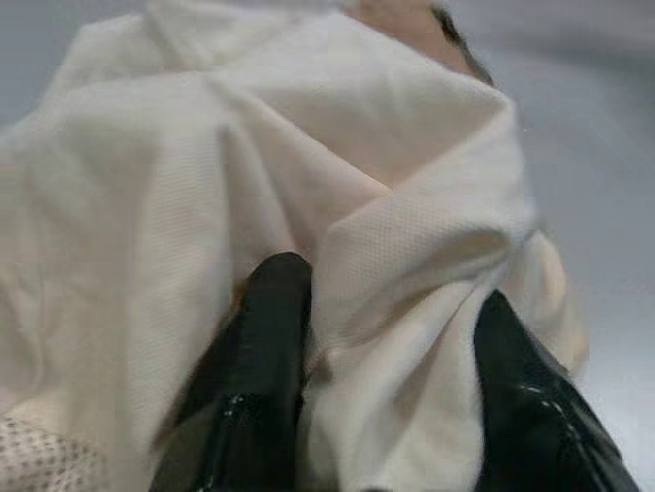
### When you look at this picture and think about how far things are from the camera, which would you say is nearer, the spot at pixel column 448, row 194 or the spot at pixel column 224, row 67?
The spot at pixel column 448, row 194.

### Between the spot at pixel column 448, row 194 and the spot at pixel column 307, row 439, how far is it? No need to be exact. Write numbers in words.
Forty-six millimetres.

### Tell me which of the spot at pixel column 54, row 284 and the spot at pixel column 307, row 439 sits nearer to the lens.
The spot at pixel column 307, row 439.

